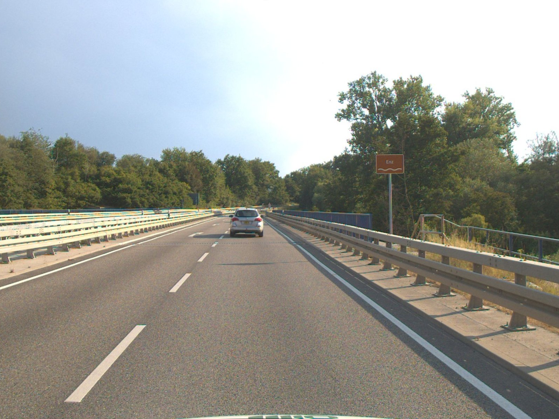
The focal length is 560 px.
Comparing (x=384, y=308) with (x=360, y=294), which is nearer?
(x=384, y=308)

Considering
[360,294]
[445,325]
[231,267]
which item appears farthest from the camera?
[231,267]

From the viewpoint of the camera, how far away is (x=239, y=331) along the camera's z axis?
22.8 ft

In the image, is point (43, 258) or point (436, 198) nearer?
point (43, 258)

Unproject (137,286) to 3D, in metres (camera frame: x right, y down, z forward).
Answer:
(-2.73, 1.40, 10.74)

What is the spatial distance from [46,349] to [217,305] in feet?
10.9

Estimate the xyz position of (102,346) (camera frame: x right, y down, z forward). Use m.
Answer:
(-1.92, 1.42, 6.06)

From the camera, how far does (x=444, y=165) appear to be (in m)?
61.2

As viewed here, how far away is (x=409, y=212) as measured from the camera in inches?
2290

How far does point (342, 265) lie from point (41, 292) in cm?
798

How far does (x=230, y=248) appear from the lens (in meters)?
20.8

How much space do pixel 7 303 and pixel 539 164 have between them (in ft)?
262

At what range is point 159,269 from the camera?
1377 cm

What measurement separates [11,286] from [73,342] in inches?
201

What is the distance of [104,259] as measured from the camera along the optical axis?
632 inches

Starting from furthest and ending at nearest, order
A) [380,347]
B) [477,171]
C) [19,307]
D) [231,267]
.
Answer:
[477,171], [231,267], [19,307], [380,347]

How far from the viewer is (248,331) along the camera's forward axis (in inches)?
273

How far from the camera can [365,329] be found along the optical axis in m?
7.16

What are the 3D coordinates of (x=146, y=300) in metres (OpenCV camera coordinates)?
(-2.14, 1.40, 9.04)

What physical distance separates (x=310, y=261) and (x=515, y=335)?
1012 centimetres

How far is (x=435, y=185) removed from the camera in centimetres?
6433

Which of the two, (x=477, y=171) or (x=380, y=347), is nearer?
(x=380, y=347)

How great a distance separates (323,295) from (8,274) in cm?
692
